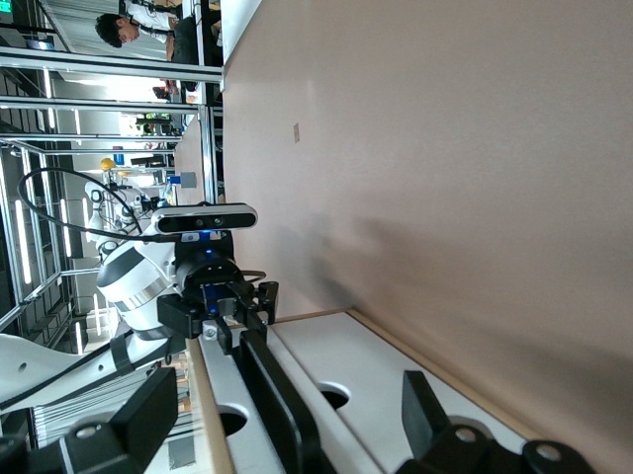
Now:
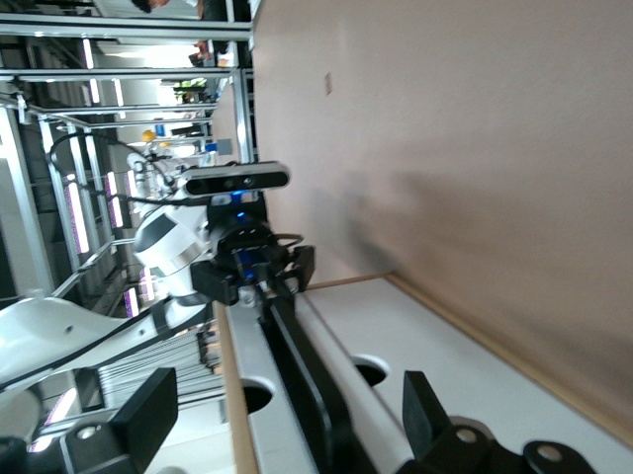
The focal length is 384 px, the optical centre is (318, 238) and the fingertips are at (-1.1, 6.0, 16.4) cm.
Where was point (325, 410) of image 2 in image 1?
[296, 427]
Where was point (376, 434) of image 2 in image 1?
[341, 452]
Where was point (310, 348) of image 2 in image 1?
[282, 374]
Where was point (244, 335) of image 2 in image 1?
[216, 365]
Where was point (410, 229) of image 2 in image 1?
[370, 268]
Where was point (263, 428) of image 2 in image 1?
[240, 448]
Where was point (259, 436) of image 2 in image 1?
[237, 455]
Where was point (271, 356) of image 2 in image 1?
[243, 385]
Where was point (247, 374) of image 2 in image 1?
[223, 401]
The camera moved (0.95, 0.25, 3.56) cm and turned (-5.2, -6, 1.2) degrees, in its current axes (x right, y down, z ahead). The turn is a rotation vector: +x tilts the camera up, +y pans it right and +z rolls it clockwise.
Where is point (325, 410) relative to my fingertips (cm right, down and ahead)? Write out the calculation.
Match in image 1: (296, 427)
Lens distortion: small
With the camera's turn undone = (296, 427) rotated by (5.2, 6, -1.2) degrees = (340, 385)
Shift in y = 385 - 410 = -25 px
Pixels from centre = 385 - 238 = 147 px
Depth = (focal length * move down - pixels from centre * move ahead) / shift = (384 * 0.25 - 147 * 3.56) / (-25) = (96 - 523.32) / (-25) = -427.32 / (-25) = 17.1 cm
Right of the camera = (x - centre x) * depth / focal length = (325 - 318) * 17.1 / 384 = 0.3 cm
Down from the camera = (y - centre y) * depth / focal length = (410 - 238) * 17.1 / 384 = 7.7 cm
From the fingertips = (right, down, depth) - fingertips = (0.3, 7.7, 17.1) - (-1.1, 6.0, 16.4) = (1.4, 1.7, 0.7) cm
Would closing now pinch that exact spot? no
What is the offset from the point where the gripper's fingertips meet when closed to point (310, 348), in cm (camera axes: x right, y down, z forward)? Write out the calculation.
Match in image 1: (282, 374)
Lens distortion: small
With the camera's turn undone = (282, 374) rotated by (5.2, 6, -1.2) degrees = (325, 336)
Shift in x = 325 - 310 = 15 px
Pixels from centre = 325 - 318 = 7 px
Depth = (focal length * move right - pixels from centre * move ahead) / shift = (384 * 0.95 - 7 * 3.56) / 15 = (364.8 - 24.92) / 15 = 339.88 / 15 = 22.7 cm
Right of the camera = (x - centre x) * depth / focal length = (310 - 318) * 22.7 / 384 = -0.5 cm
Down from the camera = (y - centre y) * depth / focal length = (348 - 238) * 22.7 / 384 = 6.5 cm
From the fingertips = (right, down, depth) - fingertips = (-0.5, 6.5, 22.7) - (-1.1, 6.0, 16.4) = (0.6, 0.5, 6.3) cm
Would closing now pinch that exact spot? no
